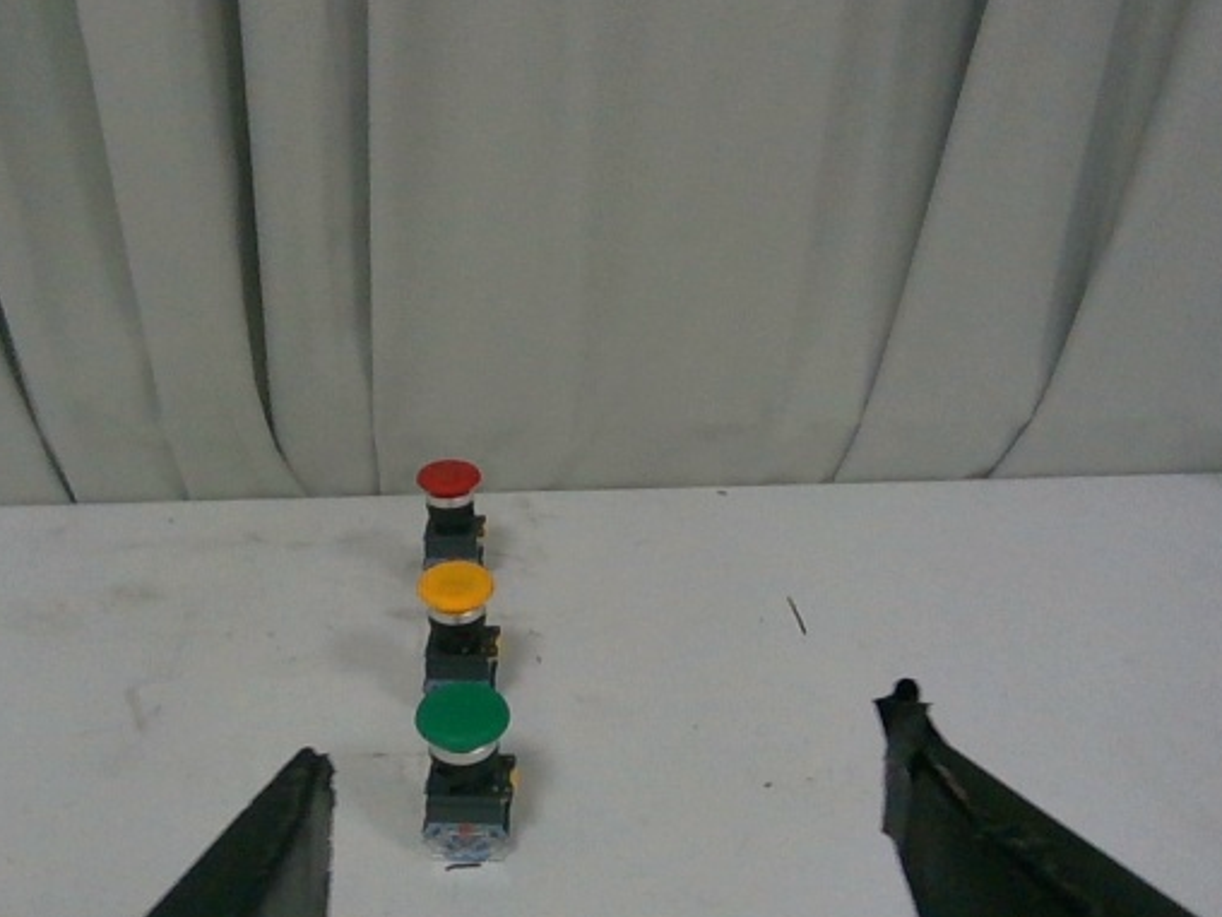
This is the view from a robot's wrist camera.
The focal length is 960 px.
<question>A scan reads the image's pixels row by row starting from the top. Which does it reach first, the red button at pixel [448, 480] or the green button at pixel [465, 716]?
A) the green button
B) the red button</question>
<answer>B)</answer>
<question>Moving your eyes upward from the bottom of the picture, which do you hit first: the red button at pixel [448, 480] or the green button at pixel [465, 716]?
A) the green button
B) the red button</question>
<answer>A)</answer>
<question>If the red button at pixel [448, 480] and the green button at pixel [465, 716] were towed in a line straight toward the camera, would the green button at pixel [465, 716] be in front?
A) no
B) yes</question>
<answer>B)</answer>
